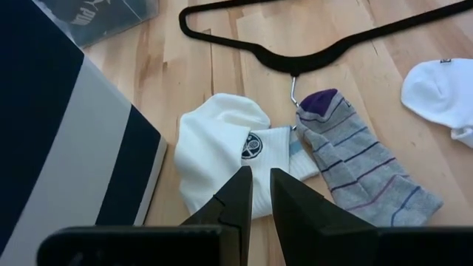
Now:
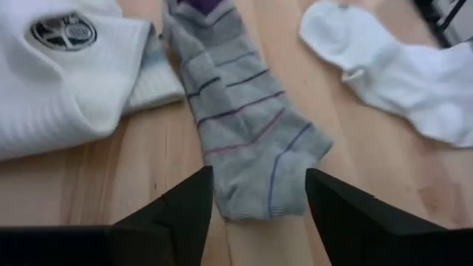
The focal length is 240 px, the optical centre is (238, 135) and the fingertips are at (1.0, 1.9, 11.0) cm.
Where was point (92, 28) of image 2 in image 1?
[259, 140]
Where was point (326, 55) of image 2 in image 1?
[431, 117]
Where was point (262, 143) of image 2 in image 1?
[381, 203]
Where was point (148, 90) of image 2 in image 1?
[297, 172]
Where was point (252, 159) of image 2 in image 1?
[375, 214]
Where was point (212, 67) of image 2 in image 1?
[335, 153]
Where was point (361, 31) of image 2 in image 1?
[466, 84]
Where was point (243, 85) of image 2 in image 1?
[359, 157]
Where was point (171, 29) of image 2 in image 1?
[304, 132]
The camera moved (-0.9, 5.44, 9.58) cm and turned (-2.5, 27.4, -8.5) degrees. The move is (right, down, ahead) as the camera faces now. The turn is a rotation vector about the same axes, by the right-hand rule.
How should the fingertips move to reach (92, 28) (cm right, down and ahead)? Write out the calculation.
Same point in image 1: (259, 140)
Lens distortion: small
With the camera's turn undone = (259, 140) rotated by (2.5, -27.4, 8.5) degrees = (139, 124)
Parallax in y = 124 - 28 = 96 px
Pixels from centre = 124 - 135 = -11 px
Depth = (focal length × move down - pixels from centre × move ahead) / parallax = (240 × 5.44 - (-11) × 9.58) / 96 = (1305.6 - (-105.38)) / 96 = 1410.98 / 96 = 14.7 cm
Right of the camera = (x - centre x) × depth / focal length = (92 - 238) × 14.7 / 240 = -8.9 cm
Down from the camera = (y - centre y) × depth / focal length = (28 - 135) × 14.7 / 240 = -6.6 cm
From the fingertips = (right, down, depth) - fingertips = (-8.9, -6.6, 14.7) - (1.0, 1.9, 11.0) = (-9.9, -8.5, 3.7) cm
If I closed now, would that point be between the fingertips? no
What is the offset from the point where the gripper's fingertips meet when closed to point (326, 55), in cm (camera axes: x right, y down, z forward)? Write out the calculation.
Same point in image 1: (431, 117)
Lens distortion: small
With the camera's turn undone = (431, 117) rotated by (2.5, -27.4, 8.5) degrees = (288, 126)
Parallax in y = 126 - 55 = 71 px
Pixels from centre = 126 - 135 = -9 px
Depth = (focal length × move down - pixels from centre × move ahead) / parallax = (240 × 5.44 - (-9) × 9.58) / 71 = (1305.6 - (-86.22)) / 71 = 1391.82 / 71 = 19.6 cm
Right of the camera ≈ 7.3 cm
Down from the camera ≈ -6.7 cm
From the fingertips = (right, down, depth) - fingertips = (7.3, -6.7, 19.6) - (1.0, 1.9, 11.0) = (6.3, -8.6, 8.6) cm
If I closed now, would that point be between the fingertips? no
